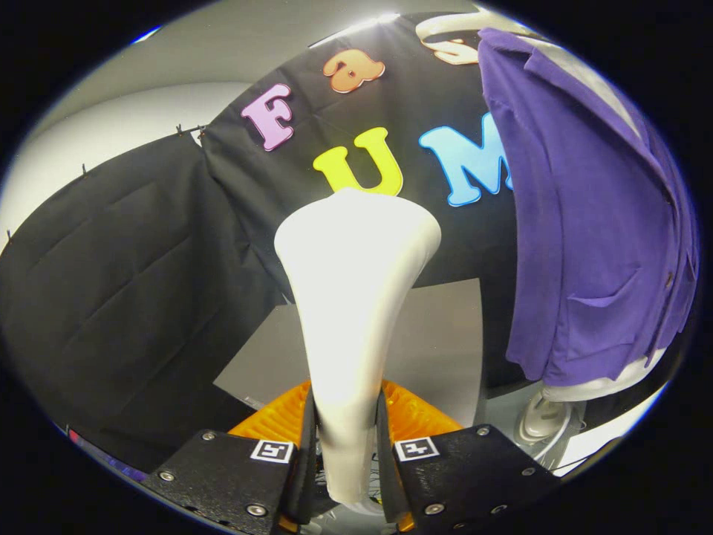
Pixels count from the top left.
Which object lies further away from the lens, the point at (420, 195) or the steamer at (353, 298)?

point at (420, 195)

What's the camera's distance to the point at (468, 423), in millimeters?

194

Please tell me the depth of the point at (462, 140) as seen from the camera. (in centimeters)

60.4

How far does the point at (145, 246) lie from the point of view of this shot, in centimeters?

64.1

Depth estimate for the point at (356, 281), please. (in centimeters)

10.8

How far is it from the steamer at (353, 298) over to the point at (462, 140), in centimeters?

76.0

